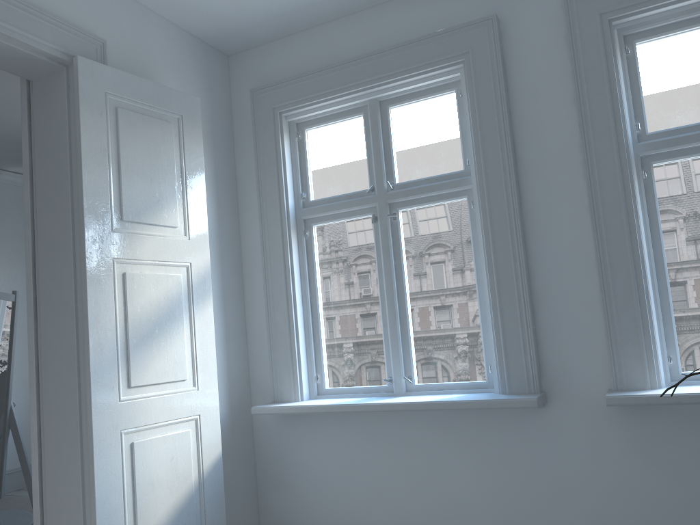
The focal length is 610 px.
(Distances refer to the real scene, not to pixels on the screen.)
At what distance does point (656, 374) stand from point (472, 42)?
1724 millimetres

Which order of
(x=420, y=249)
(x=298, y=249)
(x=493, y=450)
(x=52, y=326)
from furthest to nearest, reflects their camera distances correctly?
1. (x=298, y=249)
2. (x=420, y=249)
3. (x=493, y=450)
4. (x=52, y=326)

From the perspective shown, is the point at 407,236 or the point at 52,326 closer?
the point at 52,326

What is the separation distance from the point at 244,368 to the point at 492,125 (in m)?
1.86

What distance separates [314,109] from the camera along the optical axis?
3.37m

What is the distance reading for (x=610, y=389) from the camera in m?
2.60

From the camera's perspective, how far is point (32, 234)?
2.64 m

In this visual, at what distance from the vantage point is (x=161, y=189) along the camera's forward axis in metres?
2.82

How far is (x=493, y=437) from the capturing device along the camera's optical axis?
283 cm

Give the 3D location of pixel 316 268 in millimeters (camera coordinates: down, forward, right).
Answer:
(-30, 3378, -189)

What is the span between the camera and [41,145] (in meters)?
2.63

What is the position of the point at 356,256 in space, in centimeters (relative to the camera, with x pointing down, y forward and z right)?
(-9, 329, 4)

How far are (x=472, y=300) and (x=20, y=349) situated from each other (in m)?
4.38

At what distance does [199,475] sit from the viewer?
2795mm

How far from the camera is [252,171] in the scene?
3.53 metres

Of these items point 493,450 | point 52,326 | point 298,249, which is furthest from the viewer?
point 298,249

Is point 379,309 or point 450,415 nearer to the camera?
point 450,415

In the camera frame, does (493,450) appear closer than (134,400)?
No

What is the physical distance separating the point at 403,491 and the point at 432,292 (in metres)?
1.00

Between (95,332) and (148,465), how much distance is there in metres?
0.62

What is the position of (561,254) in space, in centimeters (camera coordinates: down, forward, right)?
(-9, 274, 96)

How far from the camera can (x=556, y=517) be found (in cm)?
269

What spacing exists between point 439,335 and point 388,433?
1.82 feet
